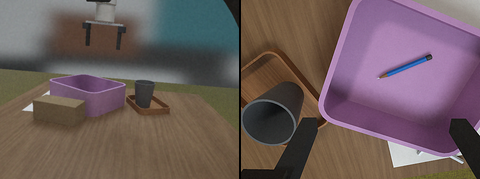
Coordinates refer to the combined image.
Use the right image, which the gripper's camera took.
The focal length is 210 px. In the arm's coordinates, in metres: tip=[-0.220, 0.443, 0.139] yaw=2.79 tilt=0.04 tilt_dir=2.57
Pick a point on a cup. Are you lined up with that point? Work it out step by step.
Cup: at (273, 116)
Spot straight below the gripper: (369, 54)
Offset right in the picture ≈ -0.148 m
Offset up in the picture ≈ -0.086 m
Picture right, in the arm's axes = (cos(yaw), sin(yaw)) = (cos(2.79), sin(2.79)) = (-0.939, 0.344)
Picture up, in the arm's axes = (-sin(yaw), cos(yaw)) = (-0.344, -0.939)
Move = offset right * picture right + offset up * picture up = -0.148 * (-0.939, 0.344) + (-0.086) * (-0.344, -0.939) = (0.169, 0.030) m
Goal = tip + move = (-0.220, 0.443) + (0.169, 0.030) = (-0.051, 0.473) m
Distance to move = sqrt(0.169^2 + 0.030^2) = 0.172 m
Lined up (within 0.02 m)? 0.172 >= 0.02, so no
